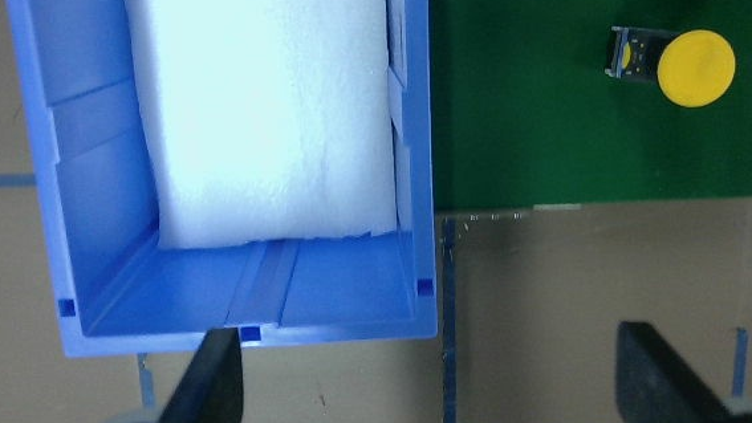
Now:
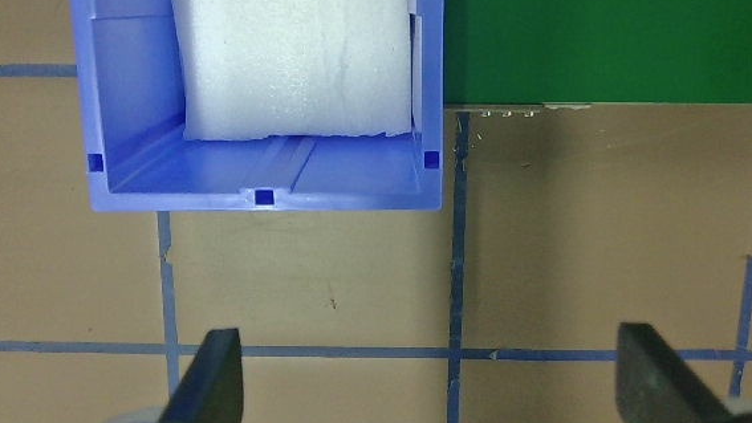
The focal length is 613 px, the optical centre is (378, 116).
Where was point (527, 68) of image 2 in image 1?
[513, 171]
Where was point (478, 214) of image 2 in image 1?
[467, 302]
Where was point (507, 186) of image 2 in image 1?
[495, 273]
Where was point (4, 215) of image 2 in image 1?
out of view
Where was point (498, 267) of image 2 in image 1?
[489, 354]
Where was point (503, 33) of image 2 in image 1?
[488, 138]
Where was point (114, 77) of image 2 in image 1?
[82, 214]
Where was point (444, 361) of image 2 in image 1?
out of view
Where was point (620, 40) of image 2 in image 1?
[606, 139]
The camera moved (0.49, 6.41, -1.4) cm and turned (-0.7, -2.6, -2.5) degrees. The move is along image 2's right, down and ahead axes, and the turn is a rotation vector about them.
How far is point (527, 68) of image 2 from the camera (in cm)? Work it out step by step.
Match in image 1: (513, 171)
Lens distortion: small
With the camera's turn undone = (513, 171) rotated by (0.7, 2.6, 2.5) degrees = (540, 171)
Shift in y = 171 - 68 = 103 px
Pixels from centre = 171 - 116 = 55 px
Depth = (focal length · move down - pixels from centre · move ahead) / shift = (613 · 6.41 - 55 · (-1.4)) / 103 = (3929.33 - (-77)) / 103 = 4006.33 / 103 = 38.9 cm
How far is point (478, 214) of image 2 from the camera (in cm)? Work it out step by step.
Match in image 1: (467, 302)
Lens distortion: small
With the camera's turn undone = (467, 302) rotated by (0.7, 2.6, 2.5) degrees = (487, 300)
Shift in y = 300 - 214 = 86 px
Pixels from centre = 300 - 116 = 184 px
Depth = (focal length · move down - pixels from centre · move ahead) / shift = (613 · 6.41 - 184 · (-1.4)) / 86 = (3929.33 - (-257.6)) / 86 = 4186.93 / 86 = 48.7 cm
